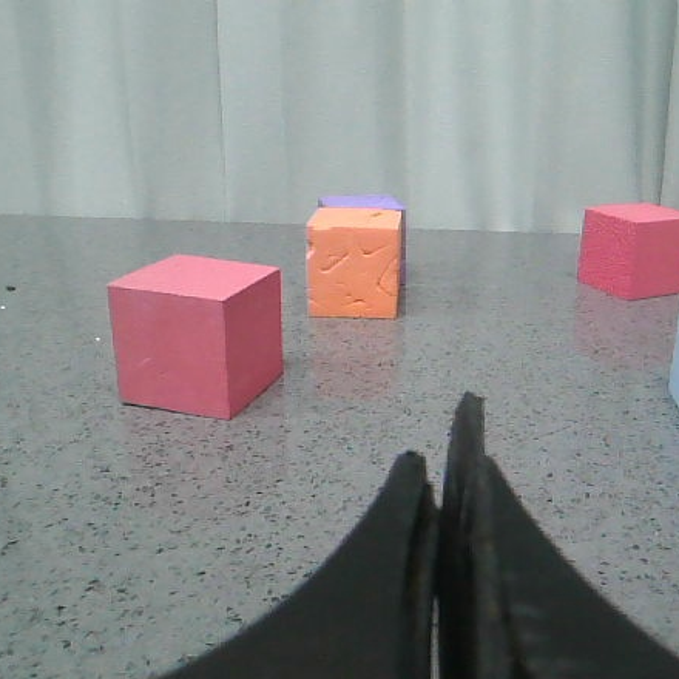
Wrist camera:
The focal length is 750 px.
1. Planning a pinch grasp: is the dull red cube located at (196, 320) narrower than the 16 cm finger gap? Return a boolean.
true
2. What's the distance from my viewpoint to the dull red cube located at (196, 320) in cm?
34.9
